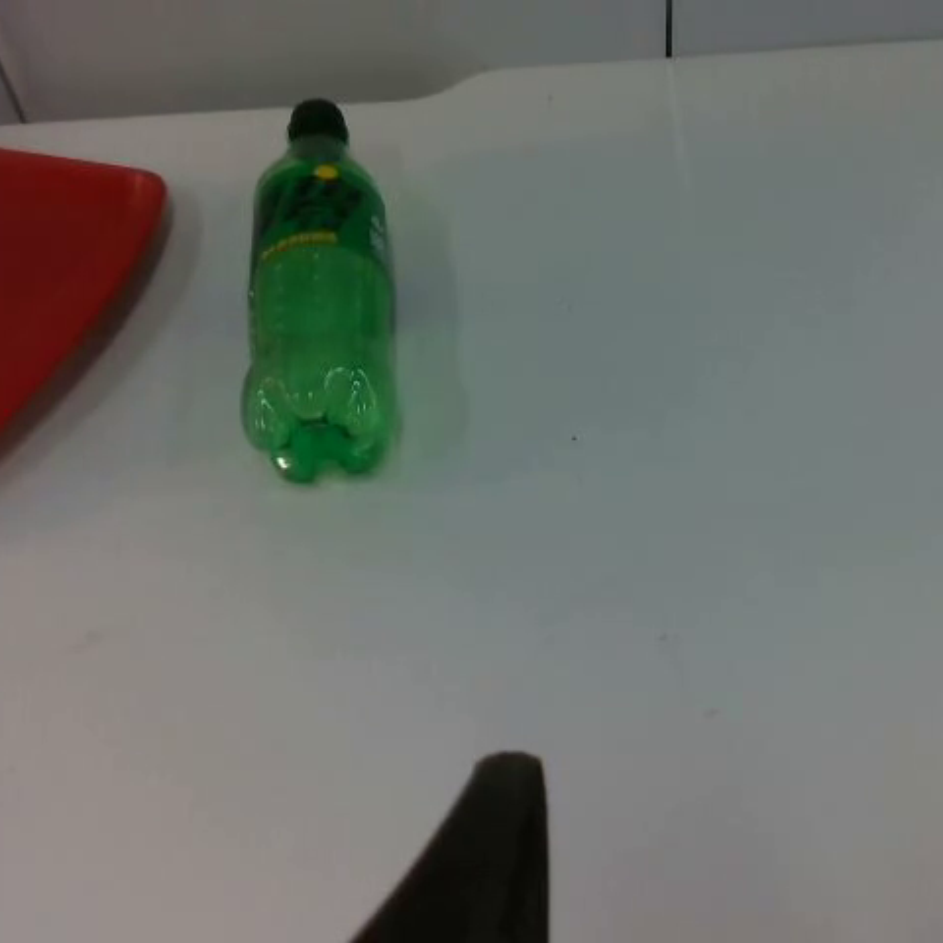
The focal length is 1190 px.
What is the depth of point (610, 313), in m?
0.581
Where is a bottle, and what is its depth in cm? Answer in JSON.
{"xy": [319, 397], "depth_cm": 48.8}
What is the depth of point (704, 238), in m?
0.616
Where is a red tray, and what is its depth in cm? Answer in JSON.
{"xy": [61, 226], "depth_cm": 63.3}
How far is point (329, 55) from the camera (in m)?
0.719
